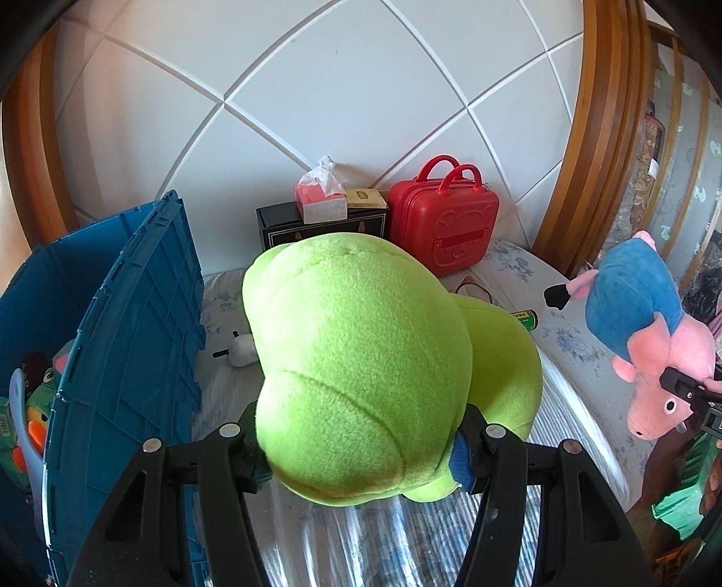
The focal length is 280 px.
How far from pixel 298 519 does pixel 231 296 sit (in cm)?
51.7

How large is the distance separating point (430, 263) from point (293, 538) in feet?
2.02

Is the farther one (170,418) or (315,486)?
(170,418)

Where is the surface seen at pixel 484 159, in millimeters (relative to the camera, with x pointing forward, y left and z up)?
(694, -378, 436)

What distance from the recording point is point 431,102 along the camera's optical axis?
547 millimetres

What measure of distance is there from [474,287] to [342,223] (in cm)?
39.3

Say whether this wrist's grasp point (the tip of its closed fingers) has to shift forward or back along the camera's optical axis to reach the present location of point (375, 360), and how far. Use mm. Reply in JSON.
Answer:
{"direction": "back", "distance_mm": 52}

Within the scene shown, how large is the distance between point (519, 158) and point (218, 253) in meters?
0.96

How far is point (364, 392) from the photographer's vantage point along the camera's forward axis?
76 mm

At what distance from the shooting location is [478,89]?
0.53 m

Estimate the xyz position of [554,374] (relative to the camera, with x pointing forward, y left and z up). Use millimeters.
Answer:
(506, -447, -160)

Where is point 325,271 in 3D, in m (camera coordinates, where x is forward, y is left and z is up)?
(0.092, 0.011, 0.011)

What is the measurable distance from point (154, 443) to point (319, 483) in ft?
0.18

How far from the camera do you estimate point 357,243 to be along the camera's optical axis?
4.03 inches

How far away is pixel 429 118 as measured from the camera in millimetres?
579

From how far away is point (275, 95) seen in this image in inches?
17.37

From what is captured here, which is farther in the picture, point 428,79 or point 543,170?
point 543,170

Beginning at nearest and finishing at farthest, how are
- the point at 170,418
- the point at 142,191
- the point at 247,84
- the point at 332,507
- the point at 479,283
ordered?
the point at 170,418
the point at 332,507
the point at 247,84
the point at 142,191
the point at 479,283

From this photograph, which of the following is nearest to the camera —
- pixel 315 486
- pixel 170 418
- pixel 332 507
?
pixel 315 486

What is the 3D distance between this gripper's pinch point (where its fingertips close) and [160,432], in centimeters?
25.0

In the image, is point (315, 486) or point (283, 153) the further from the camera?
point (283, 153)

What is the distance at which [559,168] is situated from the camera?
75.2cm

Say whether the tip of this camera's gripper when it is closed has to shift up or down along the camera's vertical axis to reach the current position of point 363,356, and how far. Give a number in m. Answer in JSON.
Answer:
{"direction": "up", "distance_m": 0.020}

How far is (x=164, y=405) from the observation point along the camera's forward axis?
24.4 cm

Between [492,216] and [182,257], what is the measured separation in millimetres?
701

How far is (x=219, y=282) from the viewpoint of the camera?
2.184 ft

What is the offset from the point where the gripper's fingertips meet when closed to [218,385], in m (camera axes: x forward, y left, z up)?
(0.334, 0.268, -0.120)
